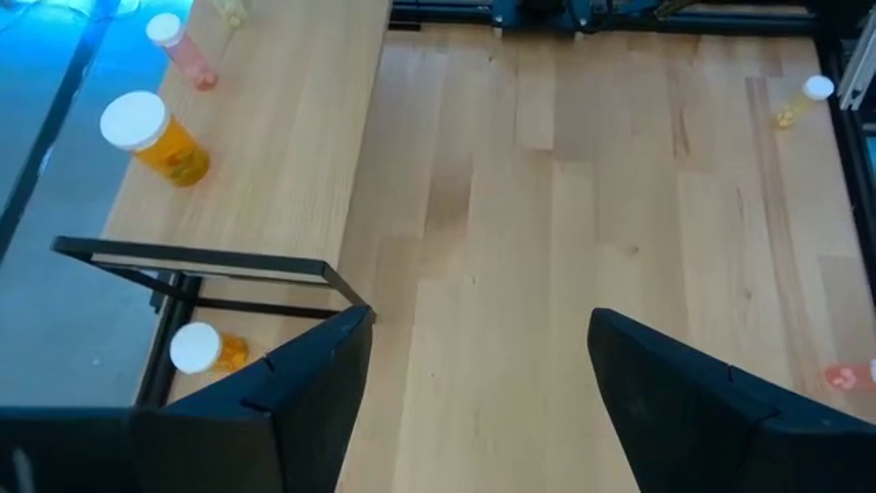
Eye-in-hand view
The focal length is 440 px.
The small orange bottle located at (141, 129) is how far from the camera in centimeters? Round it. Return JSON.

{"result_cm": 31}

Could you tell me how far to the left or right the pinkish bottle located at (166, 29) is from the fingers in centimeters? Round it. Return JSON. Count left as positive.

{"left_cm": 23}

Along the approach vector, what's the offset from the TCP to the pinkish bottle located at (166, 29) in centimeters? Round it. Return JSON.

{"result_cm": 29}

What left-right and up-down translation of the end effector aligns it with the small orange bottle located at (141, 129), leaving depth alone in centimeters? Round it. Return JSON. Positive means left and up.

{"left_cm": 23, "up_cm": 3}

